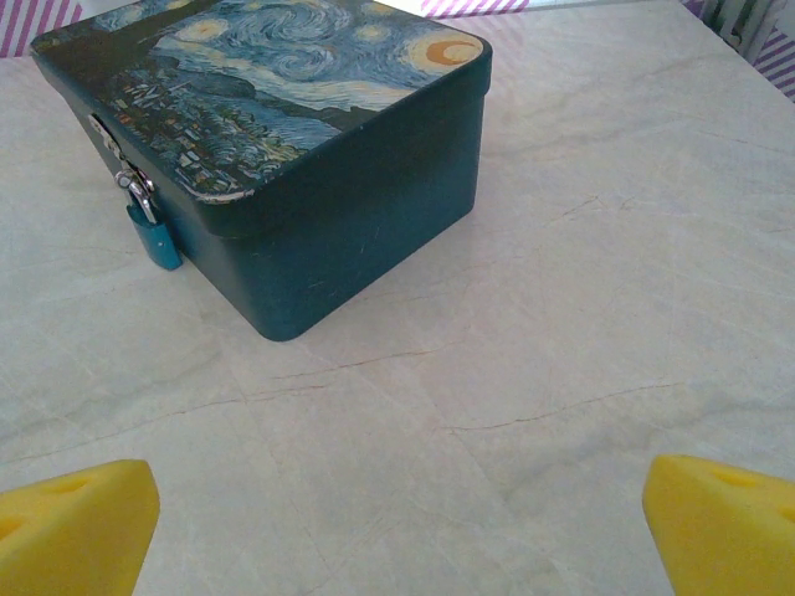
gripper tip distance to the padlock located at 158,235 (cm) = 16.9
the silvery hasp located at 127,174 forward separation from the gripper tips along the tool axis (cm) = 12.8
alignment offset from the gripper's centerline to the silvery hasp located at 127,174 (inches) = left 4.3, up 1.3
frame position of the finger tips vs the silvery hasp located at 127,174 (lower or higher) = lower
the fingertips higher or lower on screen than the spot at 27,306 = lower
